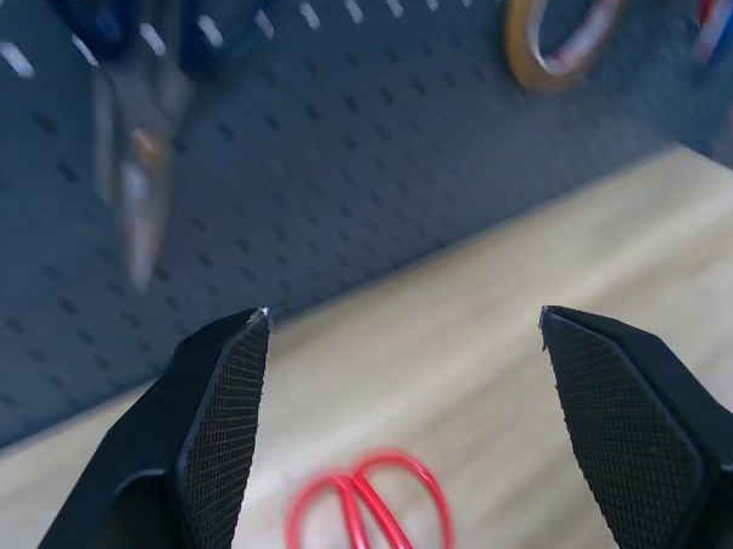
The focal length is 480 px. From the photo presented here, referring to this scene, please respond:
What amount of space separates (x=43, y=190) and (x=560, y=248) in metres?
0.391

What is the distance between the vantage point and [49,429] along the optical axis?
0.967 ft

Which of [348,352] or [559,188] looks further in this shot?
[559,188]

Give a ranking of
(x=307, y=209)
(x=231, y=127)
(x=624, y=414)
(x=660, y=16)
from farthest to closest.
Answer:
(x=660, y=16) > (x=307, y=209) > (x=231, y=127) > (x=624, y=414)

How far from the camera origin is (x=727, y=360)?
1.172 feet

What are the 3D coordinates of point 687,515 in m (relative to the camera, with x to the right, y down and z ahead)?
(0.041, 0.031, 0.060)

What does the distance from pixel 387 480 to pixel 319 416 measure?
5.9 cm

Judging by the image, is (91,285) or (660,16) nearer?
(91,285)

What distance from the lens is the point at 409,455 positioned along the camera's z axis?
29.4cm

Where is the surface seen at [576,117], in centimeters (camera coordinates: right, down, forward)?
(19.0, -14.2, 43.2)

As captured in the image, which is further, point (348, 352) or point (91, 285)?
point (348, 352)

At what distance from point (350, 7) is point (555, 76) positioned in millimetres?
171

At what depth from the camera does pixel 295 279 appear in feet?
1.167

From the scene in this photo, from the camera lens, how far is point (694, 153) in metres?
0.566

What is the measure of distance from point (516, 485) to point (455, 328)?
0.119 meters

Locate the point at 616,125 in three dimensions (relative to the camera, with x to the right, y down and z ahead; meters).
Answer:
(0.255, -0.152, 0.486)

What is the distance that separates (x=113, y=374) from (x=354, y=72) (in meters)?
0.241

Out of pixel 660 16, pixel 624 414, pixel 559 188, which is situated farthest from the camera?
pixel 559 188

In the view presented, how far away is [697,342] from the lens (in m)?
0.368

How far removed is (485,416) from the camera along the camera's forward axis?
0.315 metres

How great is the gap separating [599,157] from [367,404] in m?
0.377

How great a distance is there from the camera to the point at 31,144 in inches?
7.51

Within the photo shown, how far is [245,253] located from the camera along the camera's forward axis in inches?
12.10
